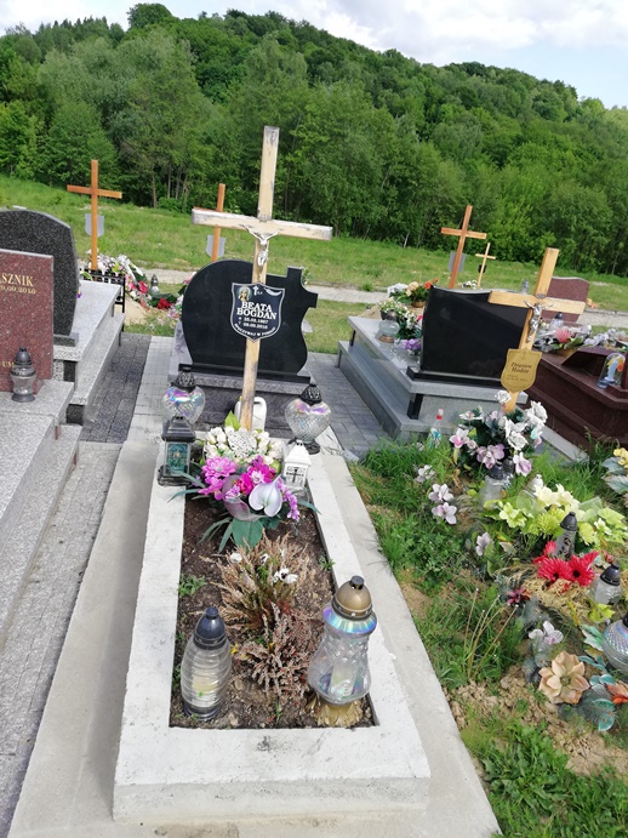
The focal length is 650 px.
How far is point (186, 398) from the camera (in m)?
2.947
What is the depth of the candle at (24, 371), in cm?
281.2
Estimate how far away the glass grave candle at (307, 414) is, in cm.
319.5
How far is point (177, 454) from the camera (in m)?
2.657
